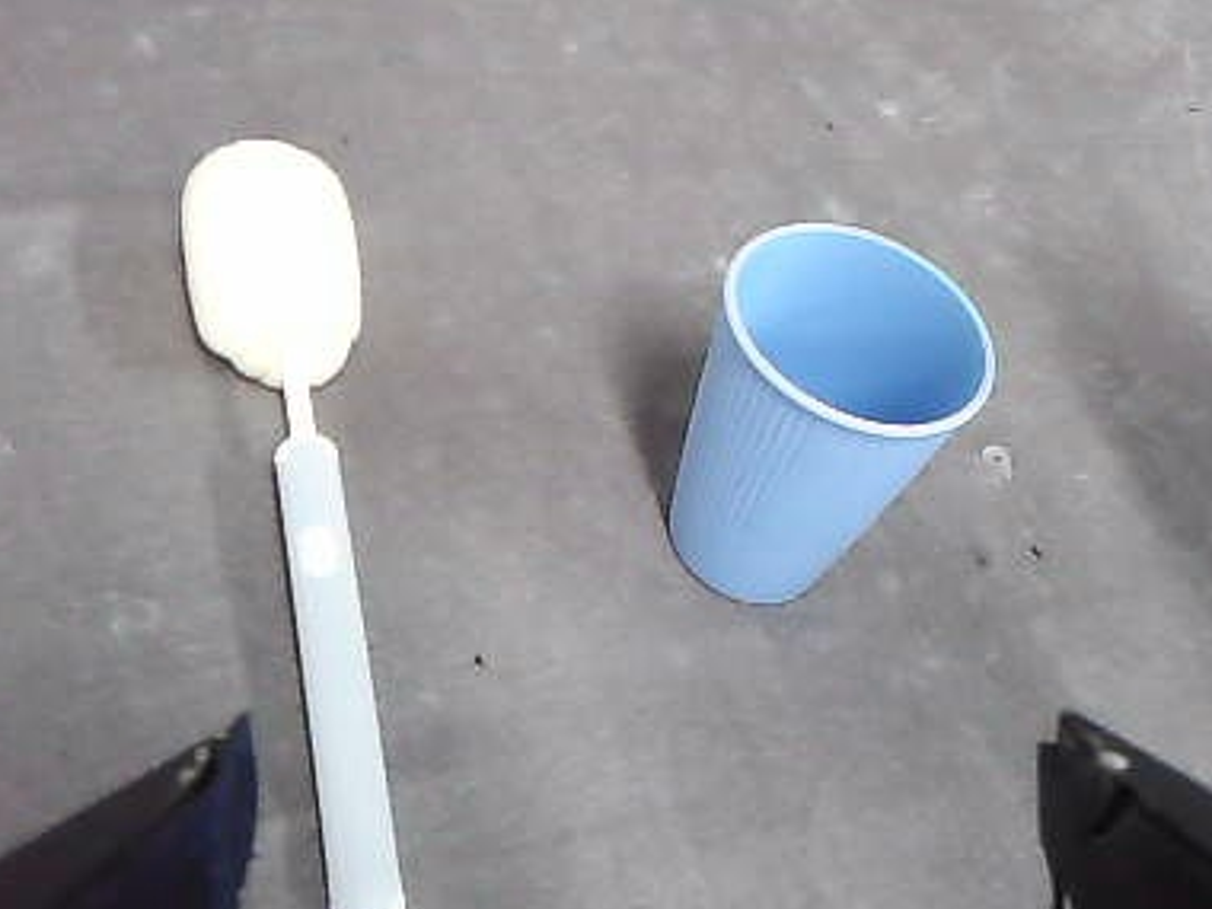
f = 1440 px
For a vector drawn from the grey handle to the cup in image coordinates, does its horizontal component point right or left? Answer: right
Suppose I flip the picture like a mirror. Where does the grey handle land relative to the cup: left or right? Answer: right
